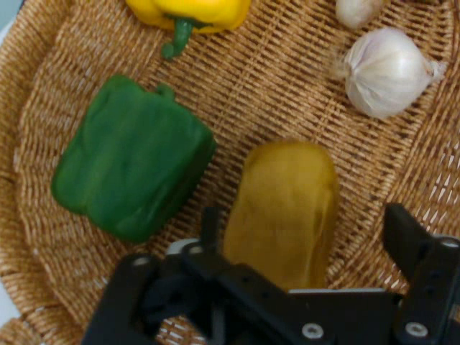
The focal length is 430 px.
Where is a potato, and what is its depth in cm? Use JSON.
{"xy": [284, 211], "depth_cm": 21.5}
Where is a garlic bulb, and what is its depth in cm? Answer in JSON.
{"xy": [384, 70], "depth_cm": 23.5}
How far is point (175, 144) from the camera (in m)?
0.215
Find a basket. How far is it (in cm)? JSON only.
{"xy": [43, 94], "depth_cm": 24.7}
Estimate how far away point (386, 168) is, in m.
0.264
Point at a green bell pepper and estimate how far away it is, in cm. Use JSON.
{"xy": [133, 159], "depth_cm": 21.5}
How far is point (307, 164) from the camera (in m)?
0.220
